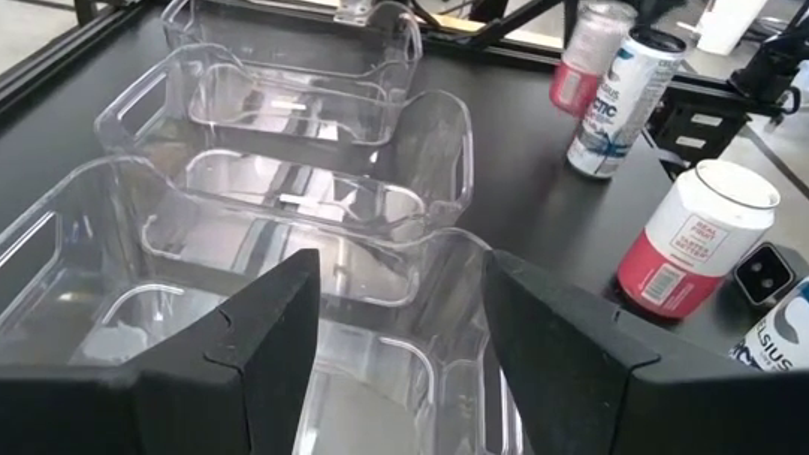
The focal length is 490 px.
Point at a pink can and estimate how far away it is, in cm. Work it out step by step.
Location: (711, 220)
Endpoints: (640, 305), (750, 170)
Span in pixels = sqrt((750 - 640)^2 + (305 - 170)^2) = 174 px
Physical span ≈ 12.7 cm
Depth = focal length * physical span / span in pixels = 490 * 12.7 / 174 = 35.8 cm
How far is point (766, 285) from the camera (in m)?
0.411
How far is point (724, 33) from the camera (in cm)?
354.6
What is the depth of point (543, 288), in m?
0.083
